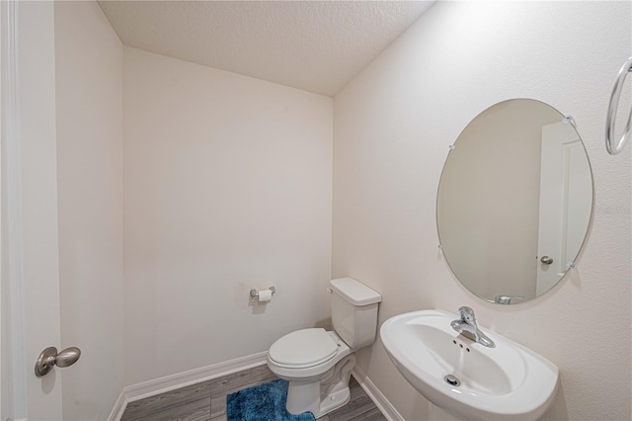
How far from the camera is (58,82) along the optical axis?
0.92 m

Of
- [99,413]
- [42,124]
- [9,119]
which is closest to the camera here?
[9,119]

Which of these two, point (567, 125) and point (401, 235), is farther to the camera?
point (401, 235)

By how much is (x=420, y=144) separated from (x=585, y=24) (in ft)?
2.15

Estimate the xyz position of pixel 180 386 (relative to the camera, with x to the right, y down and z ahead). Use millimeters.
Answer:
(-1024, 1330, 1682)

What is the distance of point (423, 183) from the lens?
1.26 metres

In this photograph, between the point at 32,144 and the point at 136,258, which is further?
the point at 136,258

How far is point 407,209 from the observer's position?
135 centimetres

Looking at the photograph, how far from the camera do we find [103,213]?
4.18 feet

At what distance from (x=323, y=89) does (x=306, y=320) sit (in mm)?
2142

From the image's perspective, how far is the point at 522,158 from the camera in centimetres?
89

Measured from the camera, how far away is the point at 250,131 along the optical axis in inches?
72.6

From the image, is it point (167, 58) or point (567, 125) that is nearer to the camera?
point (567, 125)

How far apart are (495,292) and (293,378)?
3.89 feet

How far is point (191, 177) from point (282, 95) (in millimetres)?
1037

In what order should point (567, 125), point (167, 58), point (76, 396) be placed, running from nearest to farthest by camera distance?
1. point (567, 125)
2. point (76, 396)
3. point (167, 58)

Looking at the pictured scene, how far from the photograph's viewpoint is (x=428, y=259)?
48.0 inches

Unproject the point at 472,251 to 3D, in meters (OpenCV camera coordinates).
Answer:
(0.74, 0.19, 1.06)

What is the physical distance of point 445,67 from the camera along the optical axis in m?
1.15

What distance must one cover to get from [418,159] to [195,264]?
1724mm

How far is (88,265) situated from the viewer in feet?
3.72

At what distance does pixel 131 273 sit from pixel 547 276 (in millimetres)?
2251

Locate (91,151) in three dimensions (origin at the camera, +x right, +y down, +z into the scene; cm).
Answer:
(-116, -30, 115)
